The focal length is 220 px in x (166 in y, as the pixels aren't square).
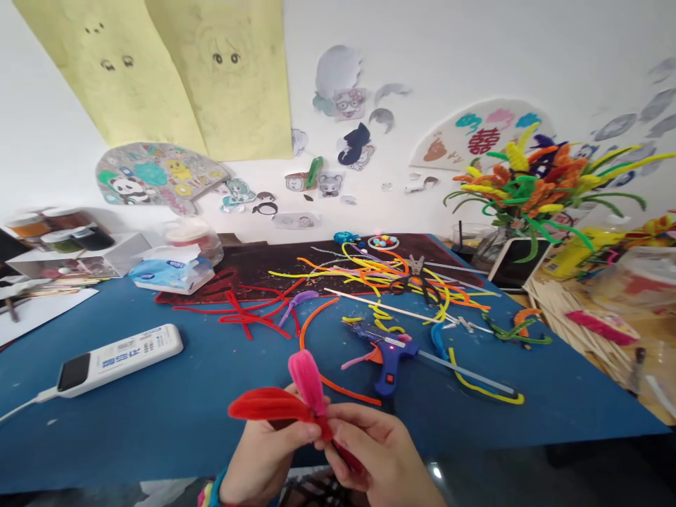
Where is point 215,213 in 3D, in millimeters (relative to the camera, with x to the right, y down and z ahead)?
(-346, -150, 594)

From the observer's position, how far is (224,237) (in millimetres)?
632

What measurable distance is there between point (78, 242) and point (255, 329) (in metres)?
0.552

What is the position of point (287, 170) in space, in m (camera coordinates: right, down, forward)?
(-0.127, -0.272, 0.550)

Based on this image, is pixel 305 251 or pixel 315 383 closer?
pixel 315 383

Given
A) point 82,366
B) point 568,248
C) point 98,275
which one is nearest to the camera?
point 82,366

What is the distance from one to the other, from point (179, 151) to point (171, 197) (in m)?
0.153

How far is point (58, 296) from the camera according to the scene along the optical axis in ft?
1.443

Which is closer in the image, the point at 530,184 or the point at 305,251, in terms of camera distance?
the point at 530,184

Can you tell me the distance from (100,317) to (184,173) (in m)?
0.450

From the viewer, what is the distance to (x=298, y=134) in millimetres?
497

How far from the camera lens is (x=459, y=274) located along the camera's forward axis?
565 millimetres

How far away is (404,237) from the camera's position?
2.370 feet

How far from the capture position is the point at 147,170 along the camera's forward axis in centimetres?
48.4

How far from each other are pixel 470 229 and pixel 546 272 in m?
0.239

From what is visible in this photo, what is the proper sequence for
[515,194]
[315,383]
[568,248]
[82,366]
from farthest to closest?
1. [568,248]
2. [515,194]
3. [82,366]
4. [315,383]

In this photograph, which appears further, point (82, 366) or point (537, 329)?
point (537, 329)

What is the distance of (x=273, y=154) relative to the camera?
1.712ft

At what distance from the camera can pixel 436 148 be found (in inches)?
22.81

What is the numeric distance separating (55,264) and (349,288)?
838 millimetres

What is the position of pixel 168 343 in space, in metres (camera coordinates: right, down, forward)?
(-0.269, 0.189, 0.315)

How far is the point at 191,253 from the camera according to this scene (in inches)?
17.39

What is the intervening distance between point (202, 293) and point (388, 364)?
0.396m
